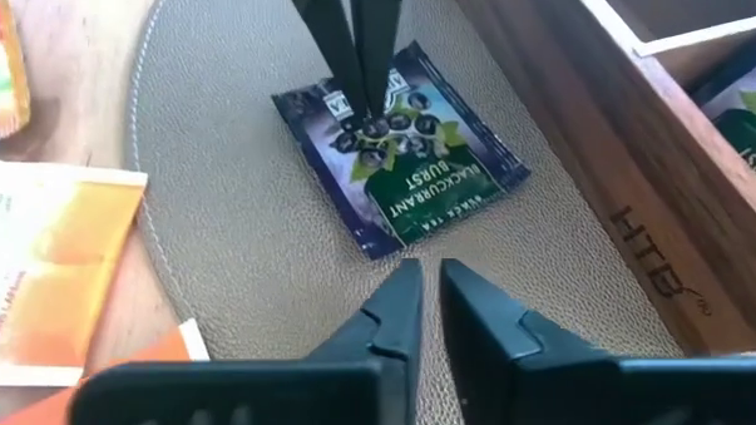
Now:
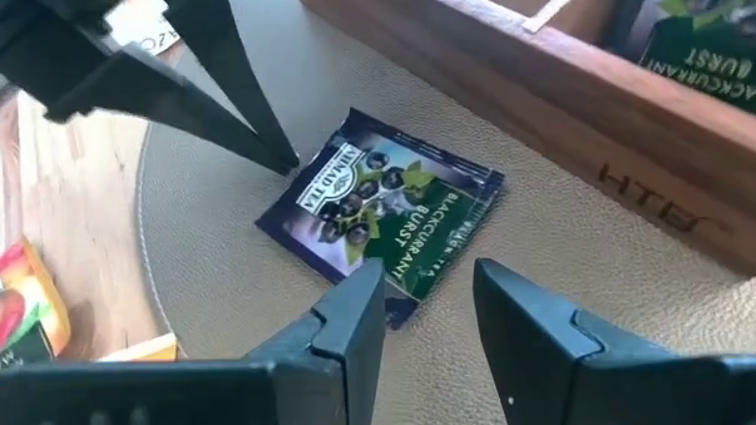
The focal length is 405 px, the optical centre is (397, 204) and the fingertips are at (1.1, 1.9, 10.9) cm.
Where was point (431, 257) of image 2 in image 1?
[432, 211]
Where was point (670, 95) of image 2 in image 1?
[735, 170]
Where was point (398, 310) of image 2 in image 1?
[379, 242]
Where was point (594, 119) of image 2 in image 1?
[649, 162]
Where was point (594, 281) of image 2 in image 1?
[564, 301]
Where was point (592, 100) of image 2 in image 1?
[660, 144]
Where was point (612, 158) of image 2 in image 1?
[638, 205]
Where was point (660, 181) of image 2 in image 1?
[672, 243]
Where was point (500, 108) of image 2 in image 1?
[556, 115]
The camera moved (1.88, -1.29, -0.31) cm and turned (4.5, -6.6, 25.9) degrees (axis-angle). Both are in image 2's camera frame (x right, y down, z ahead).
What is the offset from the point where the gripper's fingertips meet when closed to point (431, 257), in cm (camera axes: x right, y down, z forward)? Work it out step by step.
Same point in image 1: (432, 211)
Lens distortion: small
Corrected for the turn = (432, 211) rotated by (-4.5, 6.6, -25.9) degrees = (485, 215)
Parallax in x = 485 − 431 = 54 px
Pixels from centre = 485 − 397 = 88 px
Depth = (focal length × move right − pixels from centre × move ahead) / parallax = (405 × 1.88 − 88 × (-0.31)) / 54 = (761.4 − (-27.28)) / 54 = 788.68 / 54 = 14.6 cm
Right of the camera = (x − centre x) × depth / focal length = (431 − 397) × 14.6 / 405 = 1.2 cm
Down from the camera = (y − centre y) × depth / focal length = (257 − 204) × 14.6 / 405 = 1.9 cm
From the fingertips = (right, down, depth) − fingertips = (1.2, 1.9, 14.6) − (1.1, 1.9, 10.9) = (0.1, 0.0, 3.7) cm
Between the fingers? no
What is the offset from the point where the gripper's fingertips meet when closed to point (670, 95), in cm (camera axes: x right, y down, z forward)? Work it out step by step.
Same point in image 1: (735, 170)
Lens distortion: small
Corrected for the turn = (735, 170) rotated by (-4.5, 6.6, -25.9) degrees = (765, 31)
Parallax in x = 765 − 670 = 95 px
Pixels from centre = 765 − 397 = 368 px
Depth = (focal length × move right − pixels from centre × move ahead) / parallax = (405 × 1.88 − 368 × (-0.31)) / 95 = (761.4 − (-114.08)) / 95 = 875.48 / 95 = 9.2 cm
Right of the camera = (x − centre x) × depth / focal length = (670 − 397) × 9.2 / 405 = 6.2 cm
Down from the camera = (y − centre y) × depth / focal length = (95 − 204) × 9.2 / 405 = -2.5 cm
From the fingertips = (right, down, depth) − fingertips = (6.2, -2.5, 9.2) − (1.1, 1.9, 10.9) = (5.1, -4.4, -1.7) cm
Between the fingers? no
